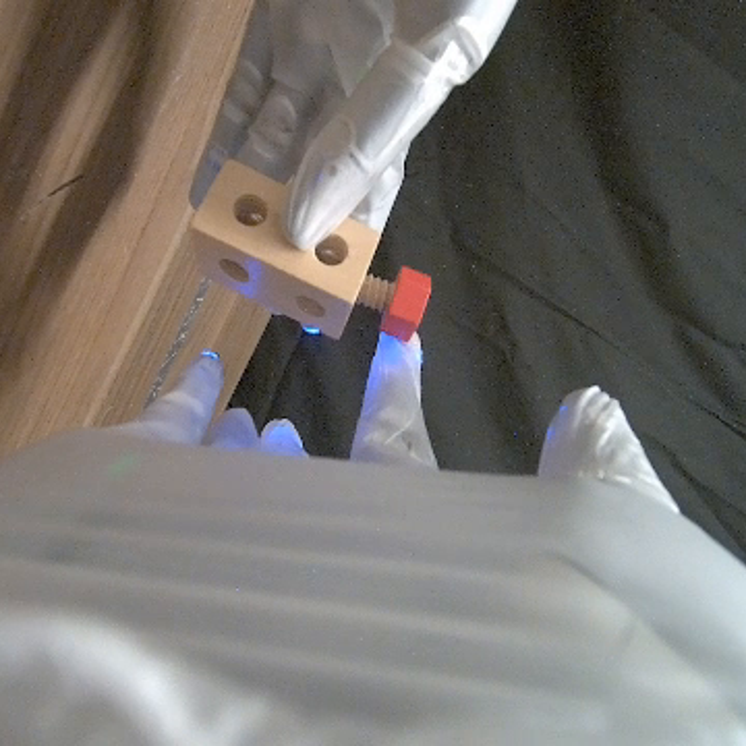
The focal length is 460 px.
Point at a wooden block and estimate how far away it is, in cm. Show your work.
Position in the image: (305, 282)
Edges: (200, 209), (357, 288)
Size in the image = √((357 - 200)² + (288 - 209)²) = 176 px
Actual size ≈ 6.0 cm
Distance from the camera = focal length × actual size / size in the image = 460 × 6.0 / 176 = 15.7 cm
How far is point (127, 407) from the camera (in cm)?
38.9
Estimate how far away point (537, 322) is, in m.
0.678
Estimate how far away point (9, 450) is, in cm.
27.4
